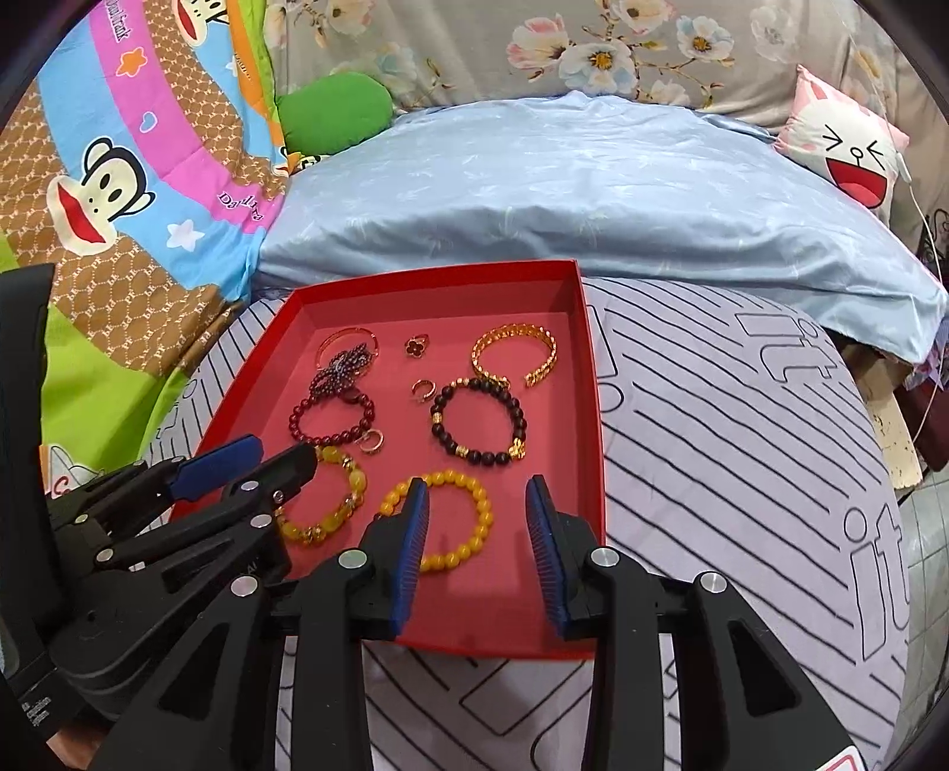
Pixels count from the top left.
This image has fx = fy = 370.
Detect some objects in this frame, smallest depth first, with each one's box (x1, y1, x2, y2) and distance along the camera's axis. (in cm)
1. yellow bead bracelet: [379, 469, 493, 572]; 16.9 cm
2. yellow bead bracelet: [275, 446, 367, 546]; 18.8 cm
3. black bead bracelet: [431, 378, 527, 467]; 20.4 cm
4. gold bracelet: [471, 323, 557, 388]; 23.7 cm
5. dark red bead bracelet: [288, 386, 375, 447]; 25.4 cm
6. gold ring: [405, 334, 429, 358]; 26.9 cm
7. red box: [200, 260, 605, 658]; 29.6 cm
8. light blue blanket: [256, 92, 947, 363]; 35.8 cm
9. green pillow: [278, 72, 393, 156]; 70.7 cm

